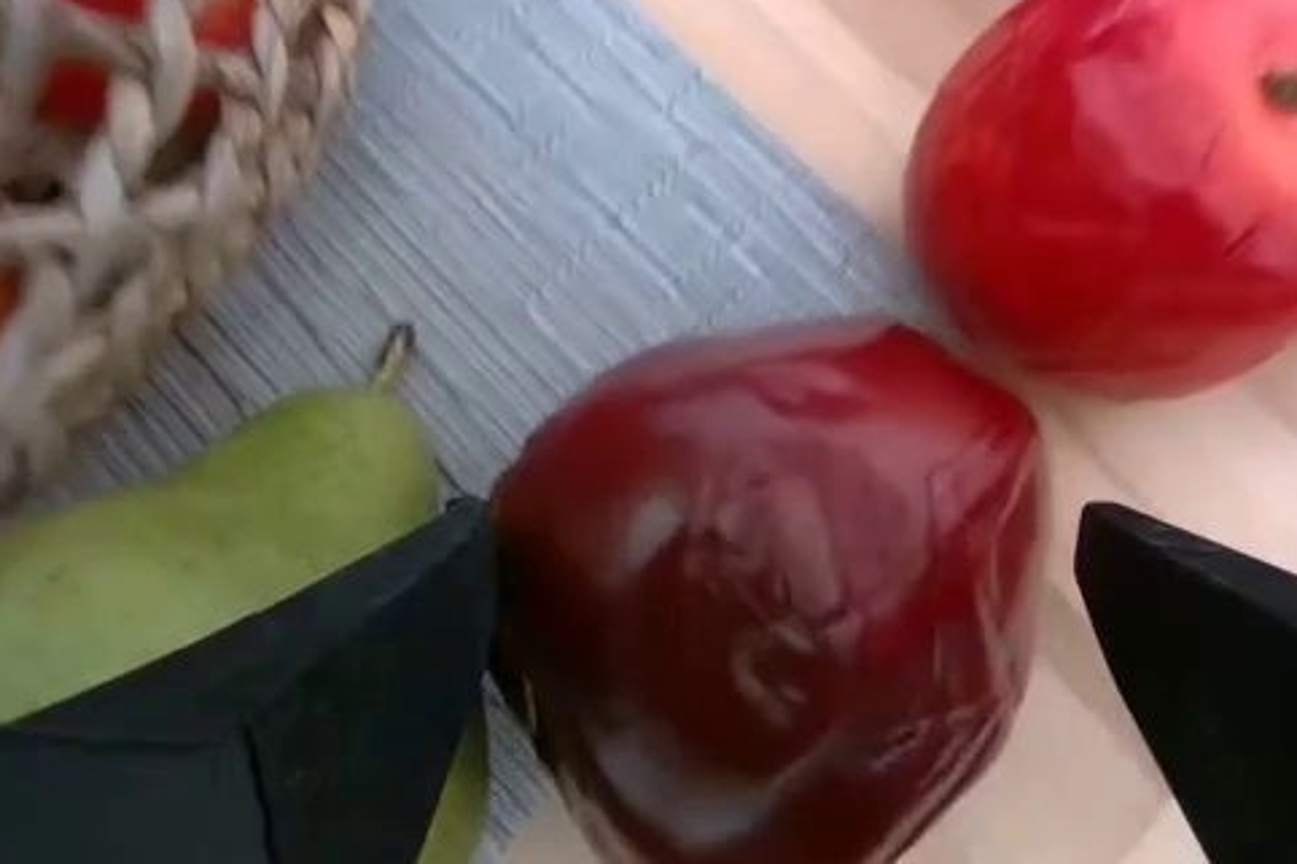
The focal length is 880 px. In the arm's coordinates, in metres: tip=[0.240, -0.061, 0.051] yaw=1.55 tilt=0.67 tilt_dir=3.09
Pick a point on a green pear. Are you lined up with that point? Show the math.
Green pear: at (165, 571)
Going straight down, the gripper lands at: (804, 532)
Offset right in the image ≈ -0.080 m
Offset up in the image ≈ -0.006 m
Image right, in the arm's axes = (cos(yaw), sin(yaw)) = (cos(1.55), sin(1.55)) = (0.021, 1.000)
Image up, in the arm's axes = (-sin(yaw), cos(yaw)) = (-1.000, 0.021)
Move = offset right × image right + offset up × image up = -0.080 × (0.021, 1.000) + (-0.006) × (-1.000, 0.021) = (0.004, -0.080) m
New position = tip + move = (0.240, -0.061) + (0.004, -0.080) = (0.244, -0.141) m
Length of the move = √(0.004² + (-0.080)²) = 0.080 m
Lined up (within 0.02 m)? 0.080 ≥ 0.02, so no
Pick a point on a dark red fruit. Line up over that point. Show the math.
Dark red fruit: at (768, 580)
Going straight down, the gripper lands at: (804, 532)
Offset right in the image ≈ -0.005 m
Offset up in the image ≈ -0.006 m
Image right, in the arm's axes = (cos(yaw), sin(yaw)) = (cos(1.55), sin(1.55)) = (0.021, 1.000)
Image up, in the arm's axes = (-sin(yaw), cos(yaw)) = (-1.000, 0.021)
Move = offset right × image right + offset up × image up = -0.005 × (0.021, 1.000) + (-0.006) × (-1.000, 0.021) = (0.006, -0.005) m
New position = tip + move = (0.240, -0.061) + (0.006, -0.005) = (0.246, -0.066) m
Length of the move = √(0.006² + (-0.005)²) = 0.008 m
Lined up to begin with (within 0.02 m)? 0.008 < 0.02, so yes
